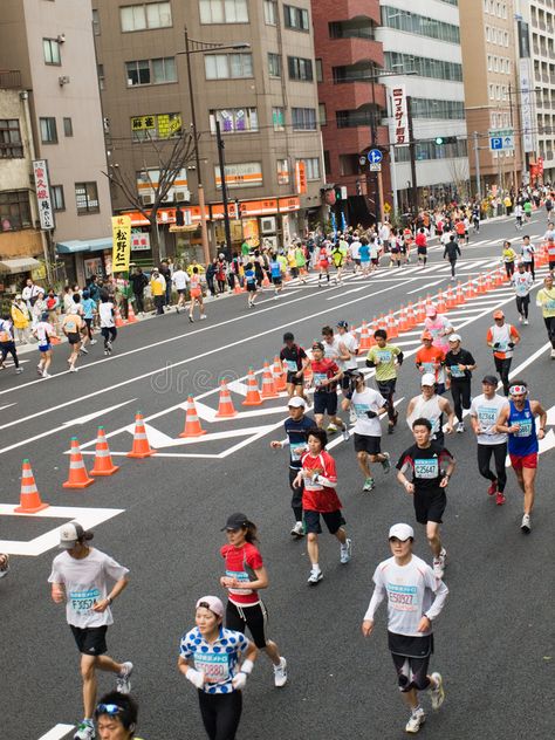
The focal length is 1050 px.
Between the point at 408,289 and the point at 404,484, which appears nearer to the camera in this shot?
the point at 404,484

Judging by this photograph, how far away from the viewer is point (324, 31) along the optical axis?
78.9 m

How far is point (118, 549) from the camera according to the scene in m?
12.5

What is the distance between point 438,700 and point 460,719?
0.74 feet

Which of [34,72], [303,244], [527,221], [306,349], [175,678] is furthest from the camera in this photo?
[527,221]

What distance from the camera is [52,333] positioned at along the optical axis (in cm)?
2695

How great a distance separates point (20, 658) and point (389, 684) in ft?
11.2

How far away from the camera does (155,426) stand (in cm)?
1928

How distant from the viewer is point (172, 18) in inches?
2490

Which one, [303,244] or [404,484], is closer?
[404,484]

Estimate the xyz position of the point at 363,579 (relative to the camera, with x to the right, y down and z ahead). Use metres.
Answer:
(0.88, 2.14, 10.79)

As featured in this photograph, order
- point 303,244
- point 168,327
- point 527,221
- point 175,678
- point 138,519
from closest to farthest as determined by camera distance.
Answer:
1. point 175,678
2. point 138,519
3. point 168,327
4. point 303,244
5. point 527,221

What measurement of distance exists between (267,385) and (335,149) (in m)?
60.5

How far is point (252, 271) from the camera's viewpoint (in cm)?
3825

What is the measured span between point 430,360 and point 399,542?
9322 mm

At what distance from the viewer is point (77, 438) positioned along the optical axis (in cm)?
1892

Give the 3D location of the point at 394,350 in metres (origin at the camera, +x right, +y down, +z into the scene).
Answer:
(1.84, -0.31, 16.62)

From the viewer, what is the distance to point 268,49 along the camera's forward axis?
66250 mm

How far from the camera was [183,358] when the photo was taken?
27.0 meters

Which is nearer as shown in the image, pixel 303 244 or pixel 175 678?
pixel 175 678

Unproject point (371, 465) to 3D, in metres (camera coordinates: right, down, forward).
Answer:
(1.37, 1.38, 15.25)

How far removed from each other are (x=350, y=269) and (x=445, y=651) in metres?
42.9

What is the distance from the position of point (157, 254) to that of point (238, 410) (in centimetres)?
2568
